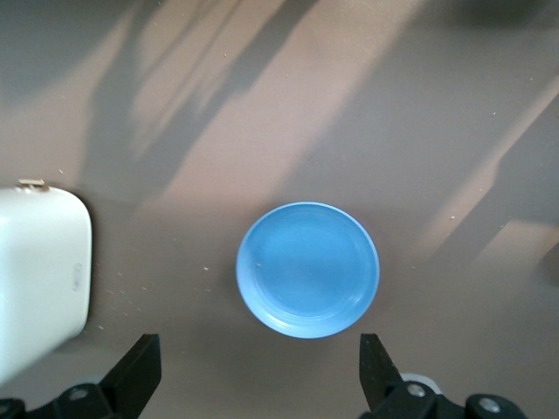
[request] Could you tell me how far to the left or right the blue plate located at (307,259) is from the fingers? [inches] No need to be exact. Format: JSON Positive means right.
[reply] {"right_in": 2}
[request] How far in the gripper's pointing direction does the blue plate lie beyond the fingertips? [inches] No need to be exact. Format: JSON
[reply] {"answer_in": 13}
